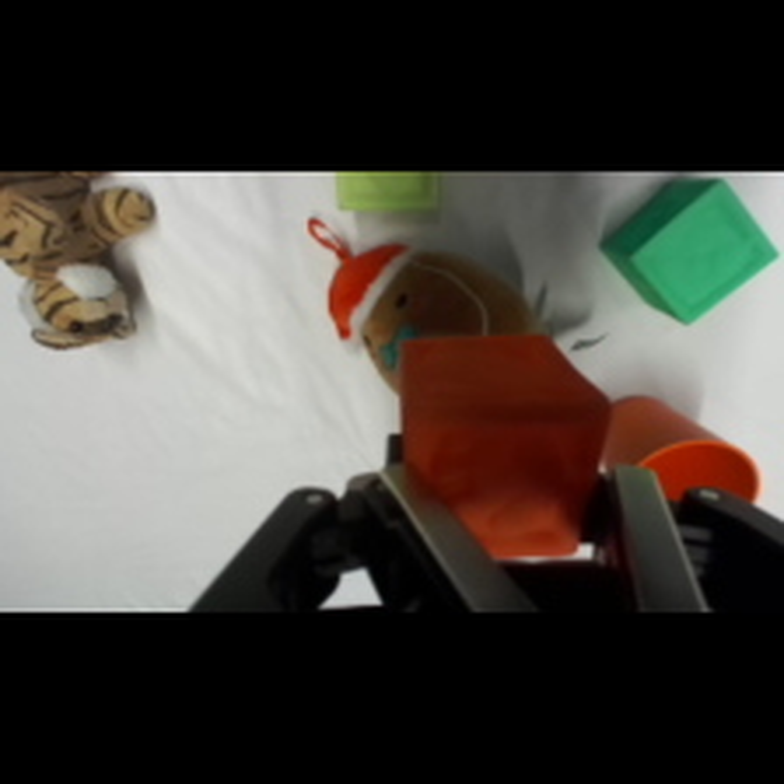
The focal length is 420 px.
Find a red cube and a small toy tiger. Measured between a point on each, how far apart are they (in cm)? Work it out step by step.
Red cube: at (498, 439), depth ~ 11.2 cm
Small toy tiger: at (68, 253), depth ~ 27.1 cm
Offset in the image plane ~ 25.8 cm
Depth offset = 27.1 - 11.2 = 15.9 cm
Distance = sqrt(offset in the image plane**2 + depth offset**2) = sqrt(25.8**2 + 15.9**2) = 30.3 cm
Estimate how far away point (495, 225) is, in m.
0.280
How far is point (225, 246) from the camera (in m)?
0.300
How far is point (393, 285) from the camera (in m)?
0.246
